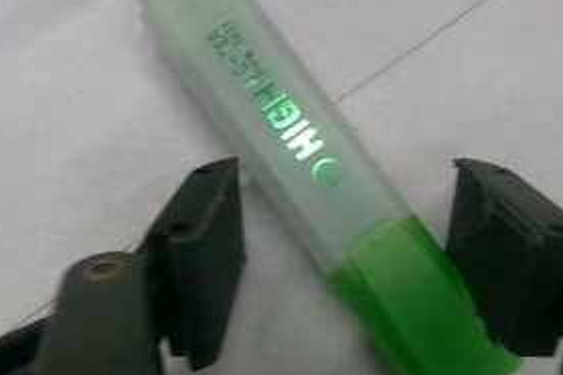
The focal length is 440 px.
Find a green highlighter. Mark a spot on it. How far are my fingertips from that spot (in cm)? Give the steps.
Where the fingertips would meet: pixel (337, 216), depth ~ 10.8 cm
Green highlighter: pixel (369, 244), depth ~ 9.4 cm
Ahead = object depth - fingertip depth = 9.4 - 10.8 = -1.4 cm
Right of the fingertips ~ 0.6 cm
Down from the fingertips ~ 0.7 cm
Distance = sqrt(ahead**2 + right**2 + down**2) = sqrt((-1.4)**2 + 0.6**2 + 0.7**2) = 1.7 cm
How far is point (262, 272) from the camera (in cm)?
10.6
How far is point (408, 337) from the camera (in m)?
0.09
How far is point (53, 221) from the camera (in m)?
0.11
